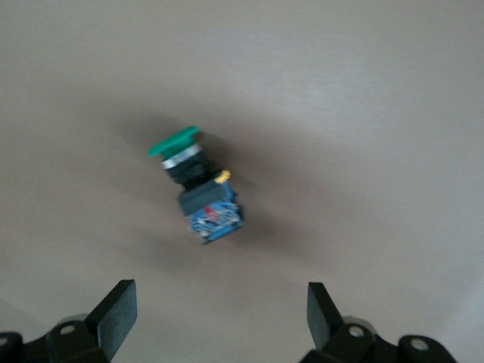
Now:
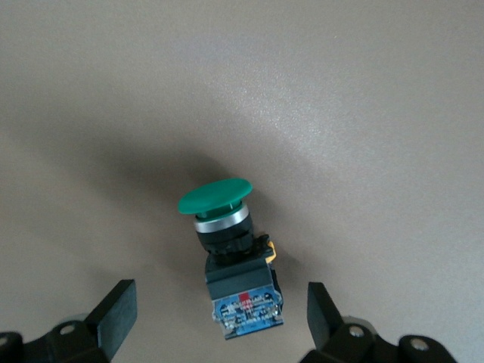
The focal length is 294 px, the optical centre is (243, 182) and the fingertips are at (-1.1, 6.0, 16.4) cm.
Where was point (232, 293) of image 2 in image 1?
[197, 208]
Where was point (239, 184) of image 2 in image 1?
[189, 128]
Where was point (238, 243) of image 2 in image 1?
[194, 171]
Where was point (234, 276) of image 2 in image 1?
[197, 196]
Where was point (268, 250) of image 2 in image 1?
[219, 173]
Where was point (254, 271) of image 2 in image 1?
[211, 190]
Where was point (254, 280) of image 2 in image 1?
[212, 196]
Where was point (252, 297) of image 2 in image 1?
[213, 209]
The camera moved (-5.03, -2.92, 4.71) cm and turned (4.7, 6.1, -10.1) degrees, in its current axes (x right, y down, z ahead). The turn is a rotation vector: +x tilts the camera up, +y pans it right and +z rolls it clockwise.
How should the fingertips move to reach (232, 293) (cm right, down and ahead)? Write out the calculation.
Same point in image 1: (197, 208)
Lens distortion: small
Without the rotation = (197, 208) rotated by (-4.7, -6.1, 10.1) degrees = (158, 222)
Shift in x = 158 - 232 = -74 px
Pixels from centre = 158 - 243 = -85 px
Depth = (focal length · move right - pixels from centre · move ahead) / shift = (294 · (-5.03) - (-85) · 4.71) / (-74) = (-1478.82 - (-400.35)) / (-74) = -1078.47 / (-74) = 14.6 cm
Right of the camera = (x - centre x) · depth / focal length = (232 - 243) · 14.6 / 294 = -0.5 cm
Down from the camera = (y - centre y) · depth / focal length = (293 - 182) · 14.6 / 294 = 5.5 cm
Offset = (right, down, depth) - fingertips = (-0.5, 5.5, 14.6) - (-1.1, 6.0, 16.4) = (0.6, -0.5, -1.8) cm
If I closed now, would that point be between the fingertips? yes
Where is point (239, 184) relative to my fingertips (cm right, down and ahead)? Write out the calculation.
Same point in image 1: (189, 128)
Lens distortion: small
Without the rotation = (189, 128) rotated by (-4.7, -6.1, 10.1) degrees = (165, 140)
Shift in x = 165 - 239 = -74 px
Pixels from centre = 165 - 243 = -78 px
Depth = (focal length · move right - pixels from centre · move ahead) / shift = (294 · (-5.03) - (-78) · 4.71) / (-74) = (-1478.82 - (-367.38)) / (-74) = -1111.44 / (-74) = 15.0 cm
Right of the camera = (x - centre x) · depth / focal length = (239 - 243) · 15.0 / 294 = -0.2 cm
Down from the camera = (y - centre y) · depth / focal length = (184 - 182) · 15.0 / 294 = 0.1 cm
Offset = (right, down, depth) - fingertips = (-0.2, 0.1, 15.0) - (-1.1, 6.0, 16.4) = (0.9, -5.9, -1.4) cm
If I closed now, would that point be between the fingertips? no
